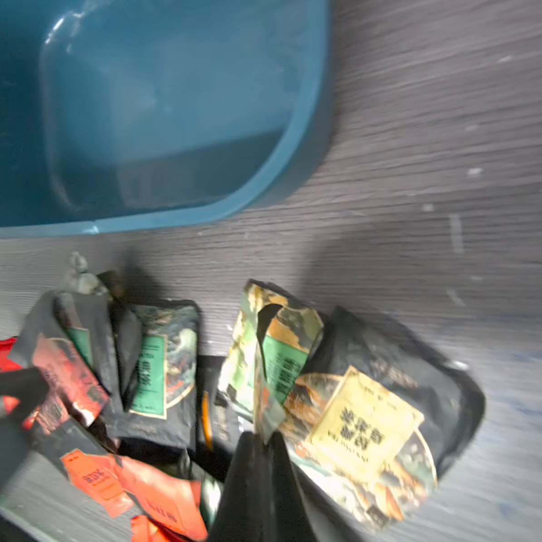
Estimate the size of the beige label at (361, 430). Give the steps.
Actual size: about 4.8 cm
Edge pixels: (337, 468), (388, 390)
Apparent size = sqrt((388 - 337)^2 + (468 - 390)^2) = 93 px
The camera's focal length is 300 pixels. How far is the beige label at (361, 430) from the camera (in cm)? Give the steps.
Depth = focal length * actual size / apparent size = 300 * 4.8 / 93 = 15.5 cm
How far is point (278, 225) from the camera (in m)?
0.171
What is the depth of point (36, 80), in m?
0.214
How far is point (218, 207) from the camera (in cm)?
10.9
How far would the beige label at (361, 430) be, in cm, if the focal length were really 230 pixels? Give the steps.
Depth = focal length * actual size / apparent size = 230 * 4.8 / 93 = 11.9 cm
